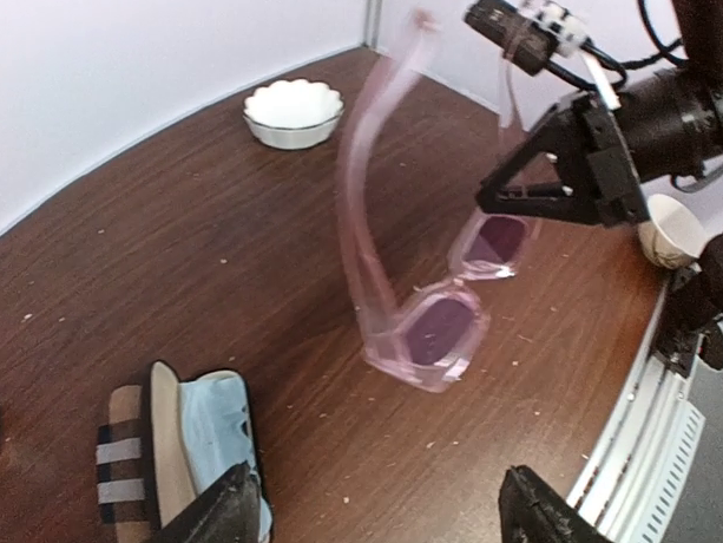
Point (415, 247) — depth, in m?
0.440 meters
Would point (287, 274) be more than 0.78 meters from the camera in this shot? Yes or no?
No
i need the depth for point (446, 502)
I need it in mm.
288 millimeters
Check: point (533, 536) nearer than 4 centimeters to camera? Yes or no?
No
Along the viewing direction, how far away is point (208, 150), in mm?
515 millimeters
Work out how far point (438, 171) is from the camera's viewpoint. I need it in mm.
520 millimeters
